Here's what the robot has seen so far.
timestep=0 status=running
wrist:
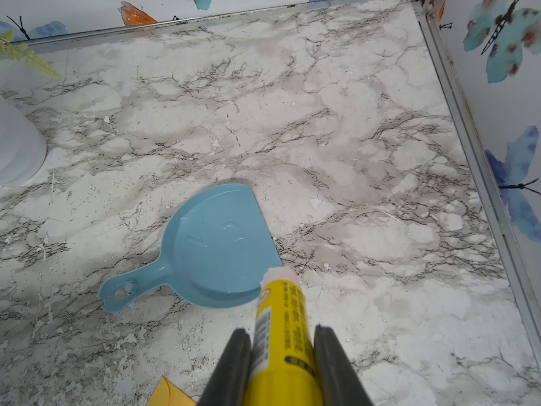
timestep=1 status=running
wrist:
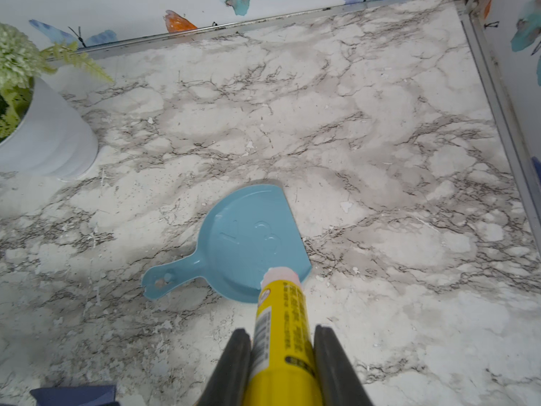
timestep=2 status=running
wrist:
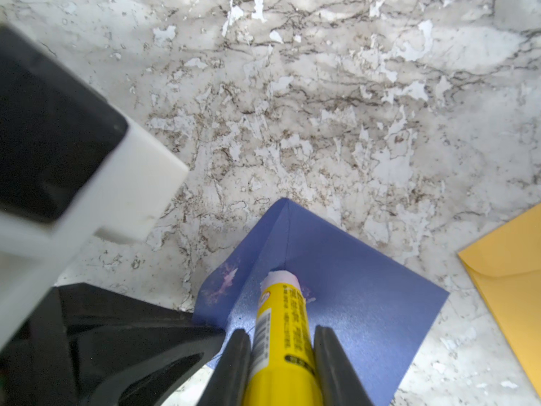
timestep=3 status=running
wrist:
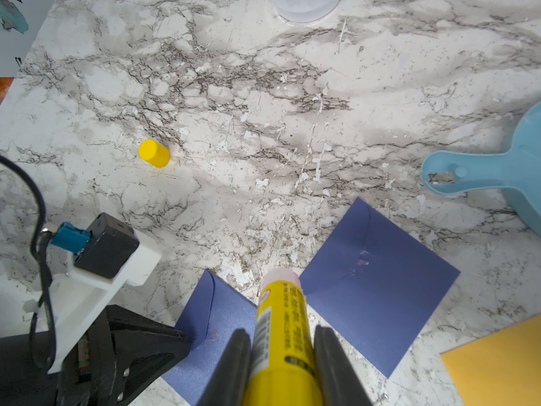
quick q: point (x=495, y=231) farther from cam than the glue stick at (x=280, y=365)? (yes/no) Yes
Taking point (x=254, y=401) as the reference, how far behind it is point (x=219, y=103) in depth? 25.9 cm
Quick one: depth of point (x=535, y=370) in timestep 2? 13.7 cm
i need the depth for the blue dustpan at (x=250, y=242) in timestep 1 33.1 cm
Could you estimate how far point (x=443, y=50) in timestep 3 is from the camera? 26.7 cm
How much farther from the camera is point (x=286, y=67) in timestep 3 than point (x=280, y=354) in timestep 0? 23.5 cm
